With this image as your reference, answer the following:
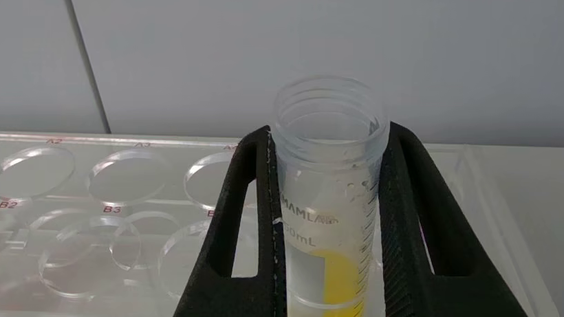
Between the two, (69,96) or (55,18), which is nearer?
(55,18)

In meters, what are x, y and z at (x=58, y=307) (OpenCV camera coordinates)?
(-0.096, 0.064, 0.193)

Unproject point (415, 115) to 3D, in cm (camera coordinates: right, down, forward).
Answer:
(9.1, -3.0, 30.4)

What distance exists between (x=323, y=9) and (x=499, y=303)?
0.666 feet

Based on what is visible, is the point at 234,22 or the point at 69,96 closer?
the point at 234,22

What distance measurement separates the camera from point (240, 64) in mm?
285

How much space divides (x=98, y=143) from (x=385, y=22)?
0.643 feet

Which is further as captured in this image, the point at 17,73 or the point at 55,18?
the point at 17,73

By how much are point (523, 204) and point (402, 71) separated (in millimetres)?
108

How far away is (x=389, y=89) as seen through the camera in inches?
11.51

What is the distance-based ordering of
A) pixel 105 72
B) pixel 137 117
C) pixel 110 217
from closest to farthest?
pixel 110 217, pixel 105 72, pixel 137 117

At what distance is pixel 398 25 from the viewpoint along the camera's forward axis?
266 millimetres

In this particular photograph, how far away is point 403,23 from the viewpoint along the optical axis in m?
0.27

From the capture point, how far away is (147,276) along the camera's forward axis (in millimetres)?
205

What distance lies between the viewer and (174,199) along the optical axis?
9.75 inches

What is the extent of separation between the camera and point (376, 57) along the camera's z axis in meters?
0.28

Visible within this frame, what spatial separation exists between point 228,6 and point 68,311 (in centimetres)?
18.0

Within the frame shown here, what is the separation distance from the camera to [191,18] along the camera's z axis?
267mm

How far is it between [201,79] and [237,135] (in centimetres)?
4.9

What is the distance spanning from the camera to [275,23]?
26.7cm

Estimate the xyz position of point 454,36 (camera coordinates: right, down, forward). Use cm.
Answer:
(10.5, -7.4, 26.9)

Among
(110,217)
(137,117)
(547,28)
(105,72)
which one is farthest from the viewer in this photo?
(137,117)

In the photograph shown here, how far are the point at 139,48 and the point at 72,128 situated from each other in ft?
0.29
